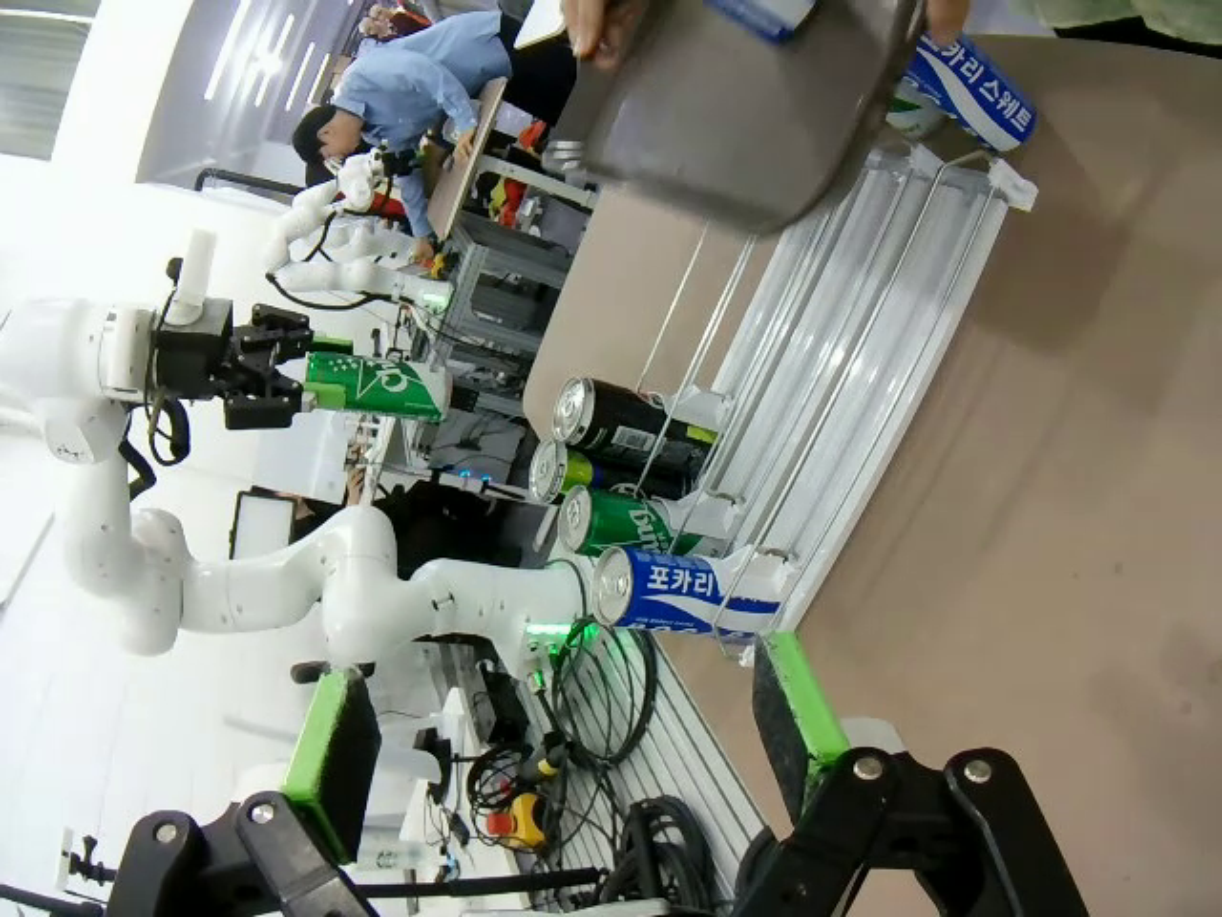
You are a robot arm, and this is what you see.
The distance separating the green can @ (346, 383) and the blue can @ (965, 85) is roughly 20.6 in.
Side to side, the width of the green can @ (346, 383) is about 1.9 in.
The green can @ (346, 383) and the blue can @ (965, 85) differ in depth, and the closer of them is the blue can.
